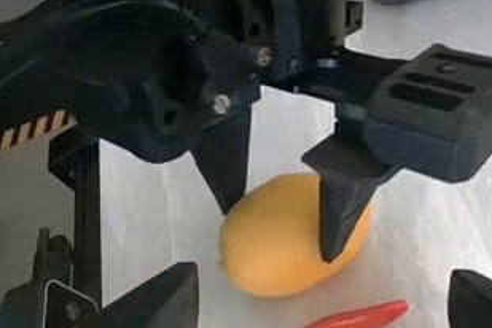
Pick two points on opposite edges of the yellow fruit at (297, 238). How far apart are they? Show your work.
Actual size ~ 5.4 cm
Endpoints: (265, 183), (321, 279)
Apparent size = sqrt((321 - 265)**2 + (279 - 183)**2) = 111 px
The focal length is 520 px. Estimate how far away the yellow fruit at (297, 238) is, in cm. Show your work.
Distance from the camera = focal length * actual size / apparent size = 520 * 5.4 / 111 = 25.3 cm
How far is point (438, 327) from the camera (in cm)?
24.7
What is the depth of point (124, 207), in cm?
33.0
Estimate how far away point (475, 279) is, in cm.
9.8
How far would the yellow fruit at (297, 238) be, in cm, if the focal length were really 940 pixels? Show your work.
Distance from the camera = focal length * actual size / apparent size = 940 * 5.4 / 111 = 45.7 cm
